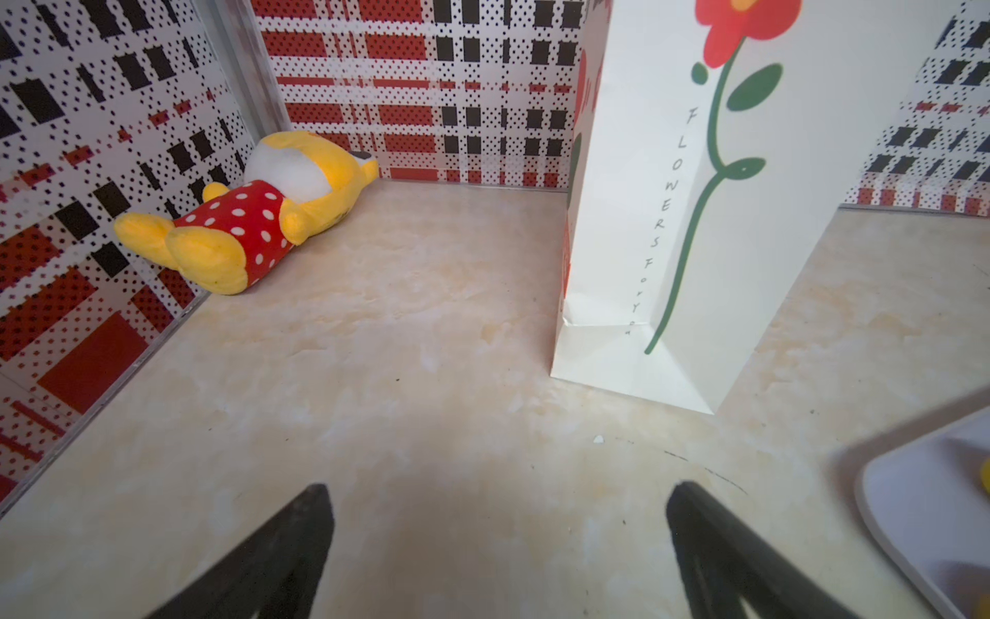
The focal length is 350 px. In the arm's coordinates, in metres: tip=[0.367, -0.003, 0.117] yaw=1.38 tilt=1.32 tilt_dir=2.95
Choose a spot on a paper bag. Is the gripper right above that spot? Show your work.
Paper bag: at (737, 99)
Spot straight below the gripper: (496, 604)
Offset right in the picture ≈ 0.094 m
Offset up in the picture ≈ 0.118 m
Picture right, in the arm's axes = (cos(yaw), sin(yaw)) = (cos(1.38), sin(1.38)) = (0.190, 0.982)
Picture up, in the arm's axes = (-sin(yaw), cos(yaw)) = (-0.982, 0.190)
Move = offset right × picture right + offset up × picture up = 0.094 × (0.190, 0.982) + 0.118 × (-0.982, 0.190) = (-0.098, 0.115) m
Goal = tip + move = (0.367, -0.003) + (-0.098, 0.115) = (0.269, 0.112) m
Distance to move = √((-0.098)² + 0.115²) = 0.151 m
Lined up (within 0.02 m)? 0.151 ≥ 0.02, so no
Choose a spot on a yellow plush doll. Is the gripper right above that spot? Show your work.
Yellow plush doll: at (225, 243)
Spot straight below the gripper: (496, 604)
Offset right in the picture ≈ -0.198 m
Offset up in the picture ≈ 0.181 m
Picture right, in the arm's axes = (cos(yaw), sin(yaw)) = (cos(1.38), sin(1.38)) = (0.190, 0.982)
Picture up, in the arm's axes = (-sin(yaw), cos(yaw)) = (-0.982, 0.190)
Move = offset right × picture right + offset up × picture up = -0.198 × (0.190, 0.982) + 0.181 × (-0.982, 0.190) = (-0.215, -0.160) m
Goal = tip + move = (0.367, -0.003) + (-0.215, -0.160) = (0.152, -0.163) m
Distance to move = √((-0.215)² + (-0.160)²) = 0.268 m
Lined up (within 0.02 m)? 0.268 ≥ 0.02, so no
